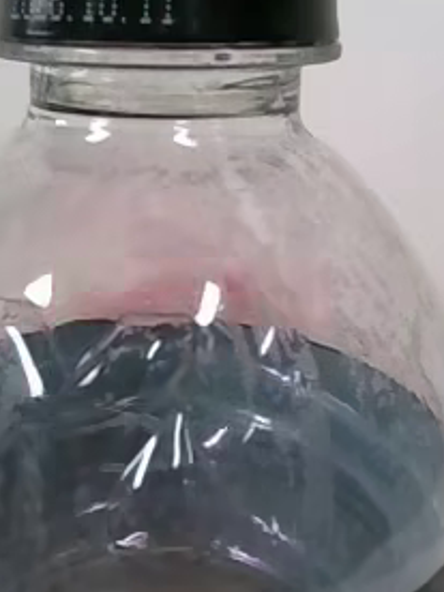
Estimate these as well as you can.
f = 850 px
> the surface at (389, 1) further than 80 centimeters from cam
No.
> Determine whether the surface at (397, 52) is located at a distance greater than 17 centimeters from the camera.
Yes.
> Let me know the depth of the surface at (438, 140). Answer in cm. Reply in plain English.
Around 36.3 centimeters.
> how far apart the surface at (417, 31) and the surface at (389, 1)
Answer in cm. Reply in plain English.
Approximately 1.6 centimeters.
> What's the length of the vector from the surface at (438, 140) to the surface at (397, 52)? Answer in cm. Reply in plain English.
4.0 centimeters or so.
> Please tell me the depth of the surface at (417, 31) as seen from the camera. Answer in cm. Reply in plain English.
Depth: 34.6 centimeters.
